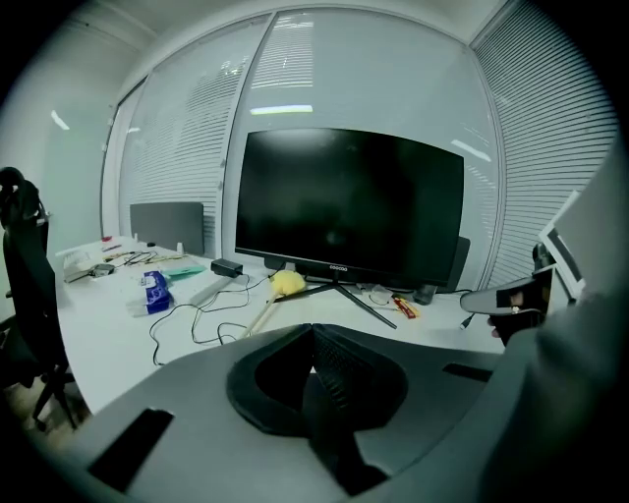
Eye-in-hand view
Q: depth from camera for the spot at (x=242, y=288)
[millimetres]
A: It's about 408 millimetres away.
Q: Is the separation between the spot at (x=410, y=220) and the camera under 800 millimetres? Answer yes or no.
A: yes
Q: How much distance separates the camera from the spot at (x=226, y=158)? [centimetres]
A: About 49.6 centimetres.
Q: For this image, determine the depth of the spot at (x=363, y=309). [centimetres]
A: Somewhere near 38.0 centimetres.
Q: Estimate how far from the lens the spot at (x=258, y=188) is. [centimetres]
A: Around 36.4 centimetres.
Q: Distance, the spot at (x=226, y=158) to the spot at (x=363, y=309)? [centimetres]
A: Looks like 74.4 centimetres.
